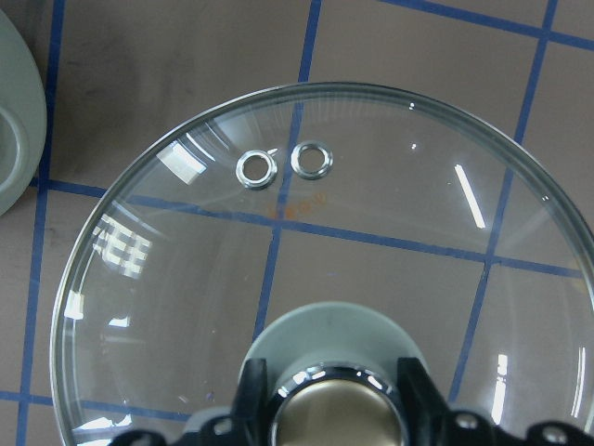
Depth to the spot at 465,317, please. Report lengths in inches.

18.0 in

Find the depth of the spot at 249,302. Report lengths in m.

0.388 m

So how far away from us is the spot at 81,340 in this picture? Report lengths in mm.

193 mm

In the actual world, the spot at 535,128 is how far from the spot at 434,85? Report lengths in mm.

118 mm

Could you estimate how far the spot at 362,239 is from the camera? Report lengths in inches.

17.0 in

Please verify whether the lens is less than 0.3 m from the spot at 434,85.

No

